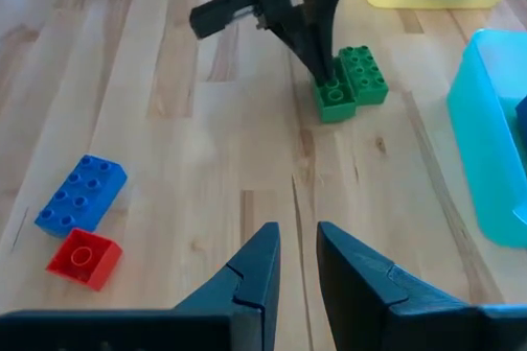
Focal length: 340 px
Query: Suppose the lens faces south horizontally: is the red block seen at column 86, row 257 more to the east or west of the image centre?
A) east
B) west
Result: A)
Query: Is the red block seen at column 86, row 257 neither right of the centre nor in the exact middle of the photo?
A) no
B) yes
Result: B)
